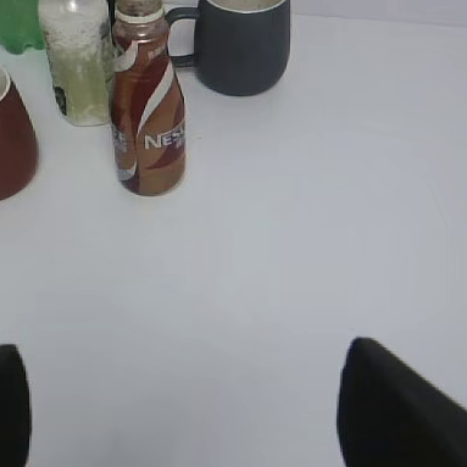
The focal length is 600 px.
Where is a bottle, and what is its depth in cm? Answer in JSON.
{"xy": [149, 112], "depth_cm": 41.5}
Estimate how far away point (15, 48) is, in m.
0.596
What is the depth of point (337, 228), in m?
0.454
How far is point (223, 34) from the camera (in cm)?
51.0
